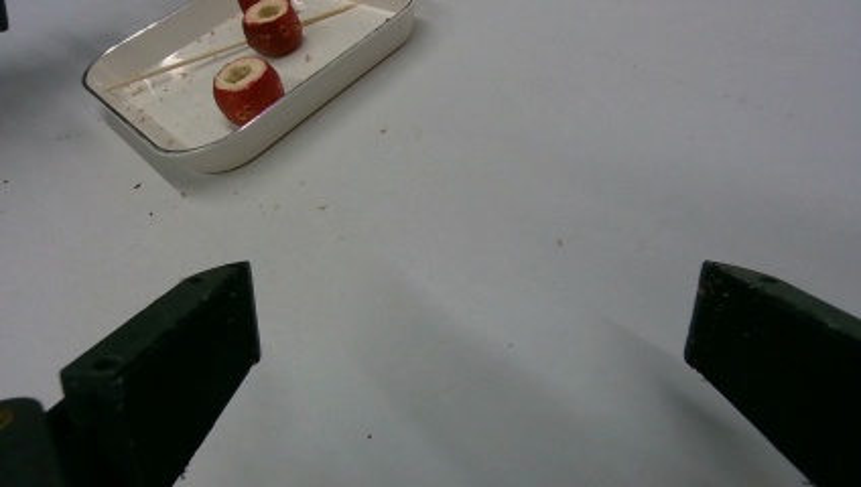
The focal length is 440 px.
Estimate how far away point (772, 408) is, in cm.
7.0
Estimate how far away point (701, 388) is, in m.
0.10
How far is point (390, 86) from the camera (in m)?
0.21
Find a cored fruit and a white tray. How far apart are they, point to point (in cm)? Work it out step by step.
Cored fruit: pixel (246, 84), depth: about 18.9 cm
White tray: pixel (175, 126), depth: about 21.8 cm
Offset in the image plane: about 4.9 cm
Depth offset = 21.8 - 18.9 = 2.9 cm
Total distance = sqrt(offset in the image plane^2 + depth offset^2) = sqrt(4.9^2 + 2.9^2) = 5.7 cm
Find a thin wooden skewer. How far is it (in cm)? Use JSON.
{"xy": [216, 51], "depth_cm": 25.8}
